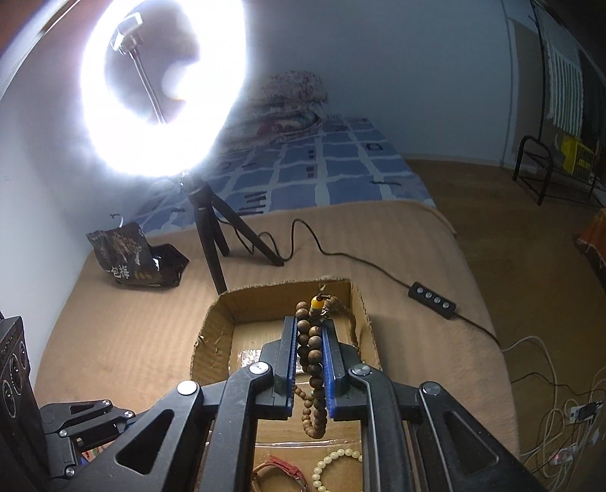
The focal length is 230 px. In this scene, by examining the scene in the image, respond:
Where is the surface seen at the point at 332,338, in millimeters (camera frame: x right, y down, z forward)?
(13, 35, 104)

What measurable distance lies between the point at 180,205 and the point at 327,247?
1.726ft

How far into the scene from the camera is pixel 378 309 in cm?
29.2

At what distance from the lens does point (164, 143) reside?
19.8cm

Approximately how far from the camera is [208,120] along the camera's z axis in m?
0.173

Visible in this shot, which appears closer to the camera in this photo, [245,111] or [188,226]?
[188,226]

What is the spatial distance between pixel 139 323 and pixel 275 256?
283 millimetres

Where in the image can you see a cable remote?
[434, 295]

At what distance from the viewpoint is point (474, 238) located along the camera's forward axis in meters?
0.801

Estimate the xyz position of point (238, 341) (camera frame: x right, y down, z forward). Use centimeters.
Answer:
(-8.6, 10.1, 28.1)

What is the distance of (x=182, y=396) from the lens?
61 mm

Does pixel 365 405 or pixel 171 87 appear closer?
pixel 365 405

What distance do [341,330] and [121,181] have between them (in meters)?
0.946

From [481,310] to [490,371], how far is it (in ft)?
0.307

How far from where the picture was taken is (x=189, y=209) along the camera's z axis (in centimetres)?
60.8

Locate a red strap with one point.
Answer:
(286, 467)

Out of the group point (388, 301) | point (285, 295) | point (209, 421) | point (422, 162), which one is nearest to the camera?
point (209, 421)

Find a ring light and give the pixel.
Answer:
(163, 87)

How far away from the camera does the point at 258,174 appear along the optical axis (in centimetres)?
70.9

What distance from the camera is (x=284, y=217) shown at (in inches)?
18.73

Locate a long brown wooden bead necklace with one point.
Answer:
(313, 348)
